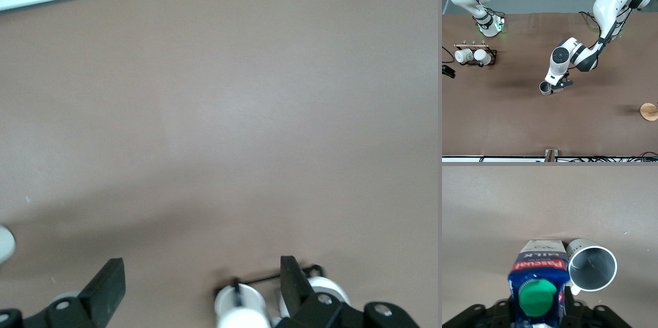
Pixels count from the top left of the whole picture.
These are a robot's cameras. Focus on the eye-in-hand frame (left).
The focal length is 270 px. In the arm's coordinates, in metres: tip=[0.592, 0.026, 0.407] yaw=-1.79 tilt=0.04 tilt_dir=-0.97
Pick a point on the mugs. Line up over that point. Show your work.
Mugs: pixel (239, 311)
Spot straight below the gripper: (208, 176)
Error right in the picture: about 0.051 m
Error up in the picture: about -0.216 m
Picture right, in the arm's axes = (cos(yaw), sin(yaw)) = (cos(-1.79), sin(-1.79)) = (-0.217, -0.976)
Picture up, in the arm's axes = (-sin(yaw), cos(yaw)) = (0.976, -0.217)
Move = error right * picture right + error up * picture up = 0.051 * (-0.217, -0.976) + (-0.216) * (0.976, -0.217) = (-0.222, -0.003) m
Goal = tip + move = (0.592, 0.026) + (-0.222, -0.003) = (0.370, 0.023) m
Distance to move = sqrt((-0.222)^2 + (-0.003)^2) = 0.222 m
Lined up to begin with (within 0.02 m)? 0.222 >= 0.02, so no
